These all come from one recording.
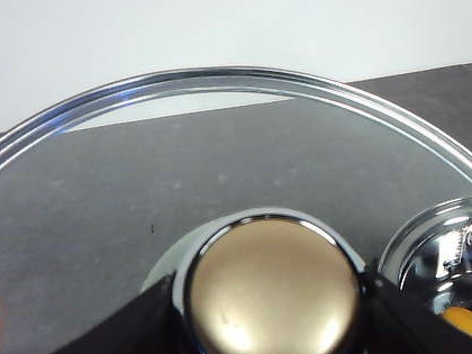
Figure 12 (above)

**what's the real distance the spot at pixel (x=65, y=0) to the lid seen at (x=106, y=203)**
approx 29.1 centimeters

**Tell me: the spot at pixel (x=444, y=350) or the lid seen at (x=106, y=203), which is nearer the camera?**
The spot at pixel (x=444, y=350), it seems.

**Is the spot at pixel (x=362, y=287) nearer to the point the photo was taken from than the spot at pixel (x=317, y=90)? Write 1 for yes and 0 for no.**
1

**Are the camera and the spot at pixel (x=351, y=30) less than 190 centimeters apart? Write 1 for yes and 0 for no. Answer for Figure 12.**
1

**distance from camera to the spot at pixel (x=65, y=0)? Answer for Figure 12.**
Depth: 73.9 centimeters.

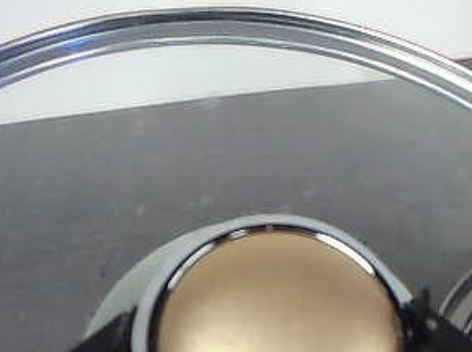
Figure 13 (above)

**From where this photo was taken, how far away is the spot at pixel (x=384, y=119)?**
It's 79.2 centimeters away.

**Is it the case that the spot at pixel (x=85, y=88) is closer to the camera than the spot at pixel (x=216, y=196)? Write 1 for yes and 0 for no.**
0

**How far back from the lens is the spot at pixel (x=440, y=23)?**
It's roughly 82.8 centimeters from the lens.

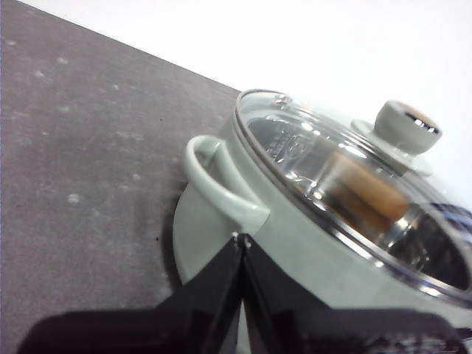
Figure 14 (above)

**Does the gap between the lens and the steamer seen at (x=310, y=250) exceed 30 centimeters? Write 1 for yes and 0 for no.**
0

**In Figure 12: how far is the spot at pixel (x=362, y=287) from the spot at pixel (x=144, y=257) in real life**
About 54.7 centimeters apart.

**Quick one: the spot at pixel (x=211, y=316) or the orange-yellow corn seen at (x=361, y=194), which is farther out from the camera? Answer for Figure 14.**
The orange-yellow corn seen at (x=361, y=194), by depth.

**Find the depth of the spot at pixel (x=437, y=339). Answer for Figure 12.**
That's 8.9 centimeters.

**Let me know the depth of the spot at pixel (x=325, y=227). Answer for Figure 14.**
Somewhere near 17.6 centimeters.

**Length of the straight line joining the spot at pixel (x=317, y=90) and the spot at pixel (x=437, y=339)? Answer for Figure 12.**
Close to 11.5 centimeters.

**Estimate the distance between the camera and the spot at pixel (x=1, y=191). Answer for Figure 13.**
Roughly 78.8 centimeters.

